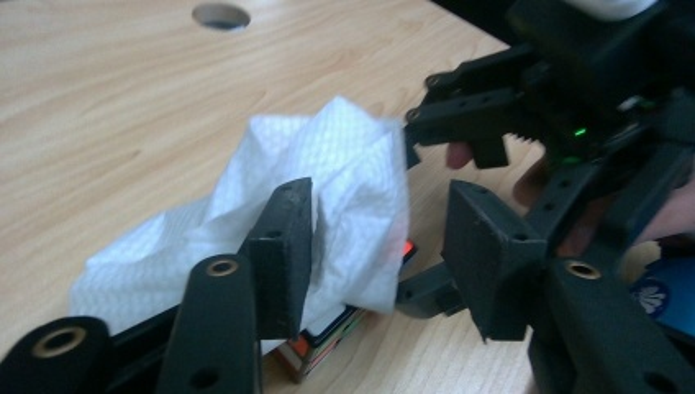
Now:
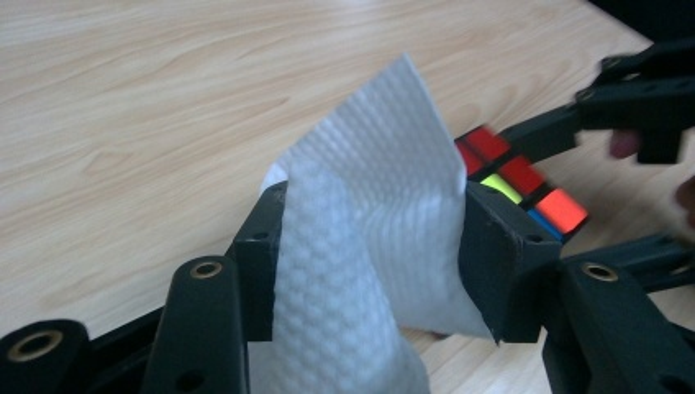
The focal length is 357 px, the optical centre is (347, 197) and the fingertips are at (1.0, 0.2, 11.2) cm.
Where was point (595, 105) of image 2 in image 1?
[422, 124]
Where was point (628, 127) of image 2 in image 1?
[455, 140]
